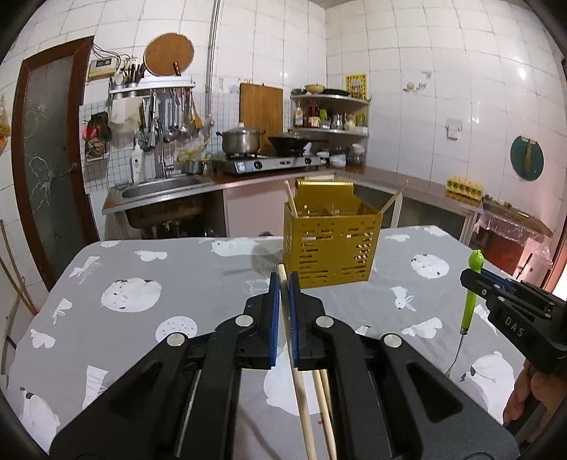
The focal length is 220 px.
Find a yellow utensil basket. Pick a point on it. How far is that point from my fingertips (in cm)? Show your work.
Where the fingertips would meet: pixel (283, 282), depth ≈ 13.1 cm
Yellow utensil basket: pixel (329, 245), depth ≈ 33.6 cm
Forward = object depth - fingertip depth = 33.6 - 13.1 = 20.5 cm
Right of the fingertips ≈ 7.2 cm
Down from the fingertips ≈ -0.4 cm
Total distance = √(forward² + right² + down²) = √(20.5² + 7.2² + (-0.4)²) = 21.7 cm
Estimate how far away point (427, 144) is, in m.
1.464
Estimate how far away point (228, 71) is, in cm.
135.6
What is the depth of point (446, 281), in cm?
35.3
